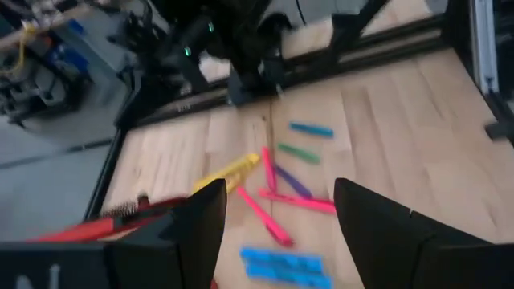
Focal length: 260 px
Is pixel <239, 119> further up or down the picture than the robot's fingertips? up
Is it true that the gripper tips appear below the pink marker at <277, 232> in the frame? no
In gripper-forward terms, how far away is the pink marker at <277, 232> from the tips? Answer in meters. 0.220 meters
